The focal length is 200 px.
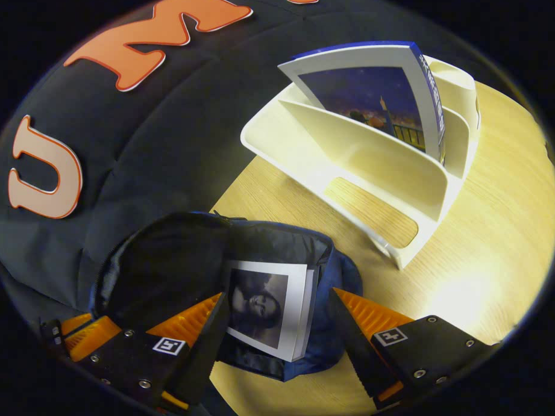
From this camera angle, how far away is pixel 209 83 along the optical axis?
1.029 feet

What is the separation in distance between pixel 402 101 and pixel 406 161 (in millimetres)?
66

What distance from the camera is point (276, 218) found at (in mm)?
395

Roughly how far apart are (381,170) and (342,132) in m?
0.08

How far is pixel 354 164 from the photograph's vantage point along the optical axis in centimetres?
27.0

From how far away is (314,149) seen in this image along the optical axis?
0.30m

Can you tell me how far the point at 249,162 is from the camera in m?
0.52

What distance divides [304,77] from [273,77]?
0.912 ft

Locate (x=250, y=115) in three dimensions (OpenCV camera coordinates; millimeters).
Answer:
(-62, -256, 419)

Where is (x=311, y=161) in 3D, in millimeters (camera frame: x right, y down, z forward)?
(55, -86, 305)

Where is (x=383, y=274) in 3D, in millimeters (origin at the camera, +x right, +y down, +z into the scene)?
(160, 110, 244)

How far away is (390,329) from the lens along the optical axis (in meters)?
0.07

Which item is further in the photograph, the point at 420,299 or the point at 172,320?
the point at 420,299

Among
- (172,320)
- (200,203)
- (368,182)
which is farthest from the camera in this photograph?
(200,203)

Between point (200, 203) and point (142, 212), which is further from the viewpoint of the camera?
point (200, 203)

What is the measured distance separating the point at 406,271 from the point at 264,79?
0.52m

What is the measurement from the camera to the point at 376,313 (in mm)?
92

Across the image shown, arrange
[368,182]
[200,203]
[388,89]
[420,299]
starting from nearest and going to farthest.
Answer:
[388,89], [420,299], [368,182], [200,203]

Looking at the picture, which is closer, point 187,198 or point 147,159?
point 147,159

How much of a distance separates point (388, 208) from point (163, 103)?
0.47m

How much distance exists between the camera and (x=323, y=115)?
18.9 cm

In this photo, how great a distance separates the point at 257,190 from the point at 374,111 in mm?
348

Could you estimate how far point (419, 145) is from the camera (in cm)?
15.2
